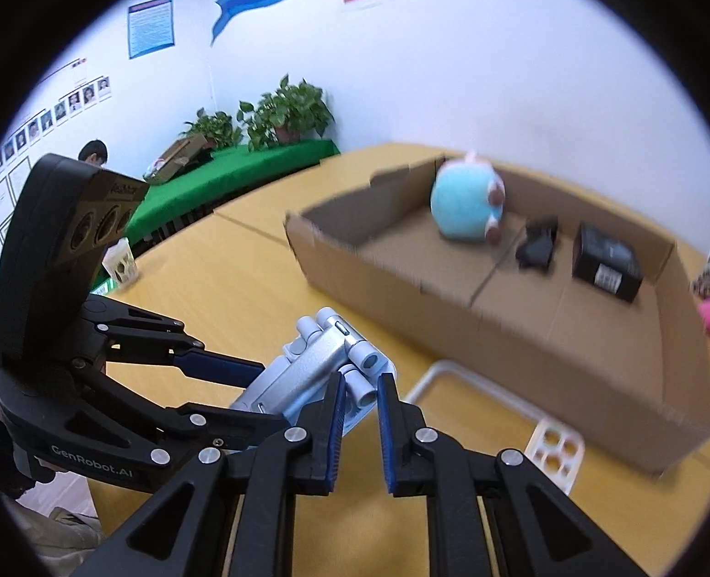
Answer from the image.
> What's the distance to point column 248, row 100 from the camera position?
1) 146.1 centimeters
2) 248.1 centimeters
1
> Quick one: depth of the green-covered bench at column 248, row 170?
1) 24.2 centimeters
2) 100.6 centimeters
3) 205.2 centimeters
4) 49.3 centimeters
2
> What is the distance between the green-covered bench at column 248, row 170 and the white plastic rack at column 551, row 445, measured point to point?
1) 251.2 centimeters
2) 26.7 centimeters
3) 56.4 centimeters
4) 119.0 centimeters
4
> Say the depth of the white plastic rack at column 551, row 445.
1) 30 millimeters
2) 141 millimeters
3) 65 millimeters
2
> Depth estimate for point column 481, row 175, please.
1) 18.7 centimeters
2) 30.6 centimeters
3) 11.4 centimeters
2
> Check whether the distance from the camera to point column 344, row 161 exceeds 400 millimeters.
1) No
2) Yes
2
